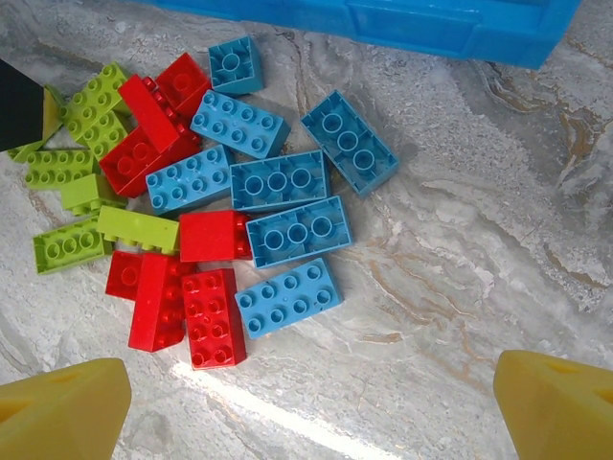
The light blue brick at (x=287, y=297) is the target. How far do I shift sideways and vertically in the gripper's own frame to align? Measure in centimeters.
Left 1.3 centimeters and down 6.8 centimeters

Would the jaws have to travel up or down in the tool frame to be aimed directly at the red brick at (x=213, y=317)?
Down

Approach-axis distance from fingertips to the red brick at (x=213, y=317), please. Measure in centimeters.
Around 13.1 centimeters

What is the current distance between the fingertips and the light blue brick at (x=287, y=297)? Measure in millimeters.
Around 145 millimeters

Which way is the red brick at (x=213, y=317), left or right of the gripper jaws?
Left

